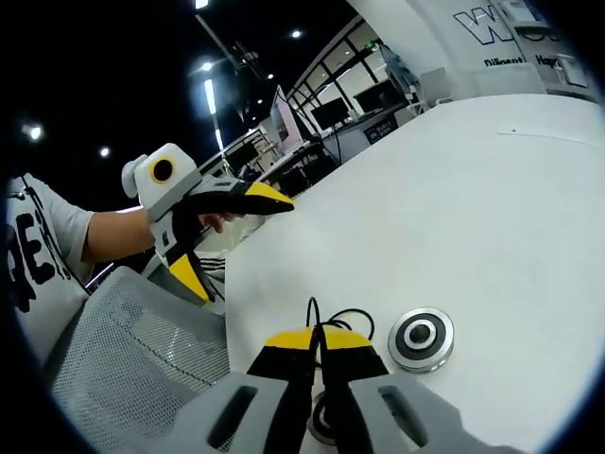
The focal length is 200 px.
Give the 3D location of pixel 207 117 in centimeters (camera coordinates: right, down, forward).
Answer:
(-211.8, -235.0, 322.8)

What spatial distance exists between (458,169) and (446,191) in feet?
0.209

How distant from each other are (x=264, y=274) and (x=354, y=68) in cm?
410.9

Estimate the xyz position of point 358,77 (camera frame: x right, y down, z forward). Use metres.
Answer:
(0.913, -2.943, 2.884)

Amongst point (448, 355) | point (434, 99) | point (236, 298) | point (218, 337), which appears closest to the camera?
point (448, 355)

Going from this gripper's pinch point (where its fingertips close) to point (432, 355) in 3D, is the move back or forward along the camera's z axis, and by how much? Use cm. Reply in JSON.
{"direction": "back", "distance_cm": 4.3}

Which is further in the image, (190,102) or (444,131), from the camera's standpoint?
(190,102)

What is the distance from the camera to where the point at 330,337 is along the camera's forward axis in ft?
0.299

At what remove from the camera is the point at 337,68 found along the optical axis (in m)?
3.036

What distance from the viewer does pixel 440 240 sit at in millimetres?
163

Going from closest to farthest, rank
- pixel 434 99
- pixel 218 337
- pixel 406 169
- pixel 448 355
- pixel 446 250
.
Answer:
pixel 448 355 < pixel 446 250 < pixel 218 337 < pixel 406 169 < pixel 434 99

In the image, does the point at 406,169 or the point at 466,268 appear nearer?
the point at 466,268

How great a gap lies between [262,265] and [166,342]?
21.3 centimetres

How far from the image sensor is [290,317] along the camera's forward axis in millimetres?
199

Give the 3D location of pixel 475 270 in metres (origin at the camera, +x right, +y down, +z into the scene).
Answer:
(0.129, 0.030, 0.116)

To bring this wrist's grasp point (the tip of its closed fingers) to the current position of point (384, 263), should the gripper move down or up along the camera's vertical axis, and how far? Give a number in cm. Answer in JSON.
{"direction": "up", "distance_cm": 3.1}

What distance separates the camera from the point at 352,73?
2913 millimetres

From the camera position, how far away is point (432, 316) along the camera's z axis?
0.098m

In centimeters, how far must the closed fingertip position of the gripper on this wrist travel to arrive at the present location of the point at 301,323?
6.6

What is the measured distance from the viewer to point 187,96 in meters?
2.310

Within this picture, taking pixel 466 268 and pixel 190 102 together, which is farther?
pixel 190 102

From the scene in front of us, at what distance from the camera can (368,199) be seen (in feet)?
1.063

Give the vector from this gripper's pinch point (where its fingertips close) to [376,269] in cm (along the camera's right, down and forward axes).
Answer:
(6.1, -2.5, 6.3)

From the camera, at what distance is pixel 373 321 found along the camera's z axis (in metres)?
0.142

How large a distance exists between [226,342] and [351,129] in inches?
84.71

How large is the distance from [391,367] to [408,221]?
0.541 ft

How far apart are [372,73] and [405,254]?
387.8 cm
